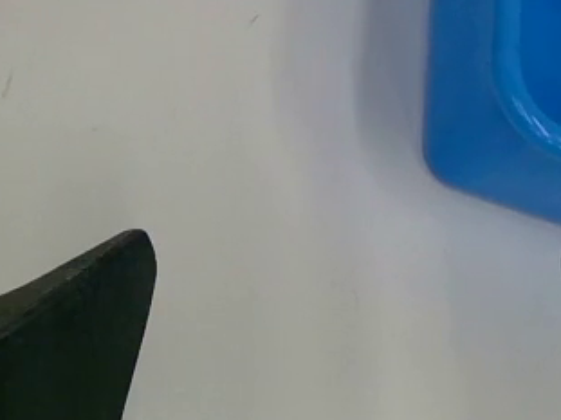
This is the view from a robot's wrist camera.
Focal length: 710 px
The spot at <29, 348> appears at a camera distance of 10 centimetres.
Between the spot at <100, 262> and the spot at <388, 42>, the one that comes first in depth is the spot at <100, 262>.
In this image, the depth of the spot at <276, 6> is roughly 46 centimetres.
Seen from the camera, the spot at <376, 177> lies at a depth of 44 centimetres.
